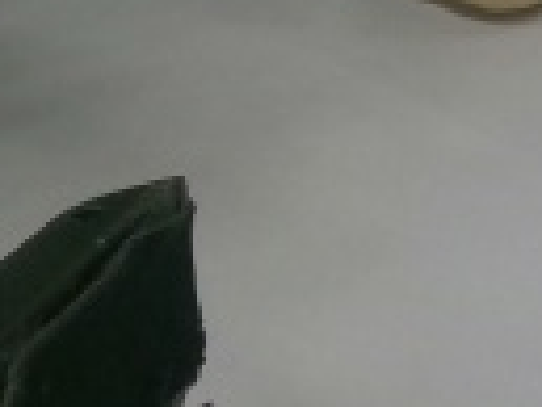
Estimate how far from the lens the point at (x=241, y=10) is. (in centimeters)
The point at (x=241, y=10) sits about 31.7 centimeters away.
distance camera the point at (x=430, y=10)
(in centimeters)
About 30.0 centimeters from the camera.
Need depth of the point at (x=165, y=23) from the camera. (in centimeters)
31.7 centimeters from the camera.
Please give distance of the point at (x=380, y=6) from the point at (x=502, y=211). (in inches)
I get 4.3 inches.
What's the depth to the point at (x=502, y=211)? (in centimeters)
Close to 22.3 centimeters.
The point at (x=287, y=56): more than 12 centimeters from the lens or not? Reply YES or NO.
YES
